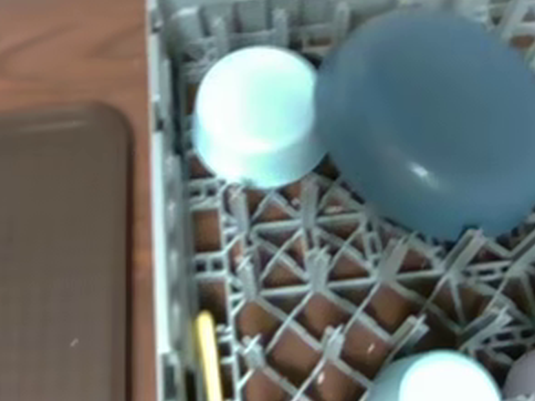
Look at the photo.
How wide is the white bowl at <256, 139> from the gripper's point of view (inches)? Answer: I'd estimate 3.6 in.
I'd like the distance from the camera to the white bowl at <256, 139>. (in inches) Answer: Estimated at 17.5 in.
